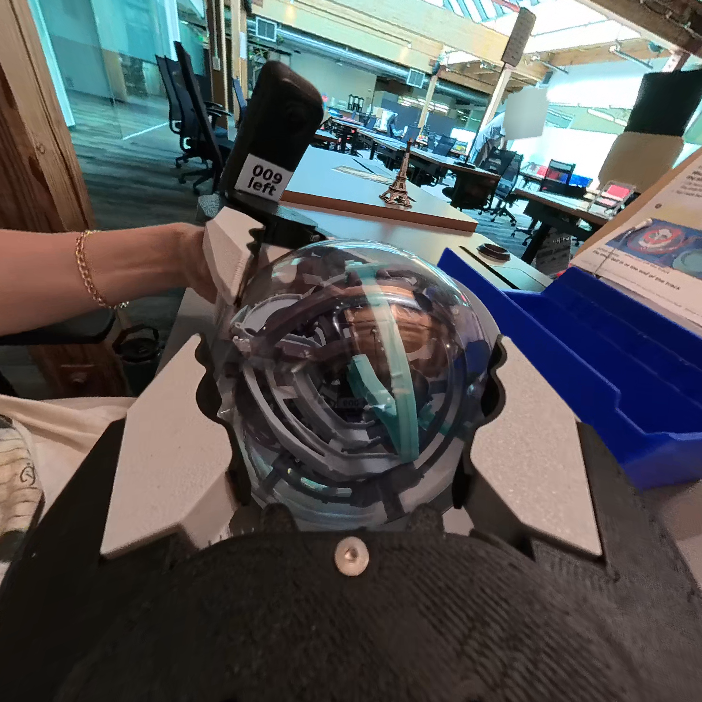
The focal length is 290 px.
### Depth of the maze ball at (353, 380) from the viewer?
Looking through the camera, the maze ball at (353, 380) is about 11.3 centimetres away.

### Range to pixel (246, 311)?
Measured from the camera, pixel (246, 311) is 12.7 centimetres away.

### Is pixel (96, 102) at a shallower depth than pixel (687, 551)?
no

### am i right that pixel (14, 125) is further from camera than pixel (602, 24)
no

